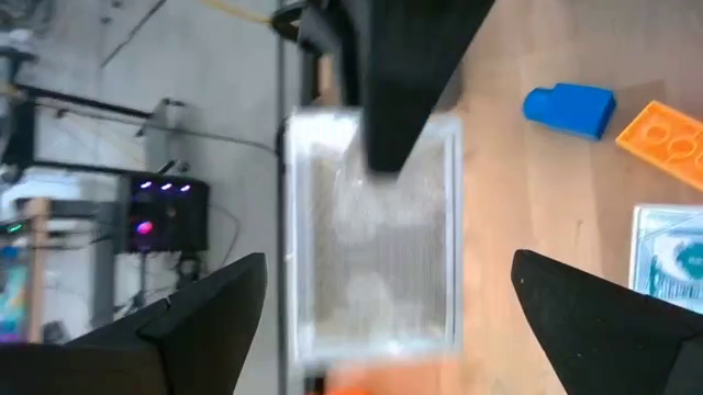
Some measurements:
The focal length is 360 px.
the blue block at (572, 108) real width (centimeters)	3.4
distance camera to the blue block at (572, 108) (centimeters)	25.8
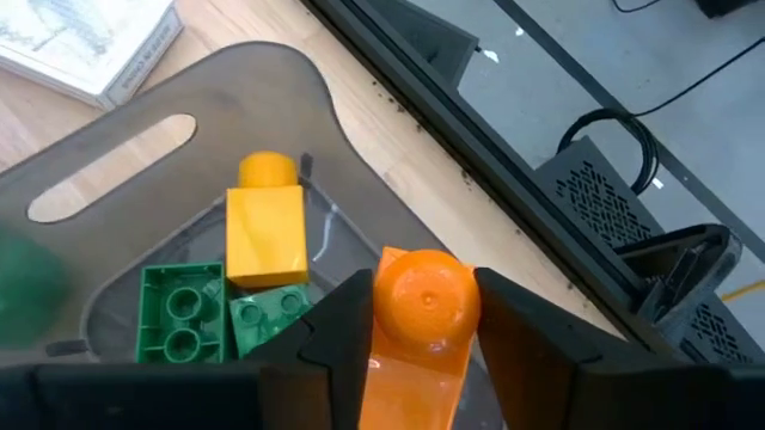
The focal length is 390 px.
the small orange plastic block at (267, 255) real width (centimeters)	3.1
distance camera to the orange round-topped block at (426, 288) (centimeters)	9.1
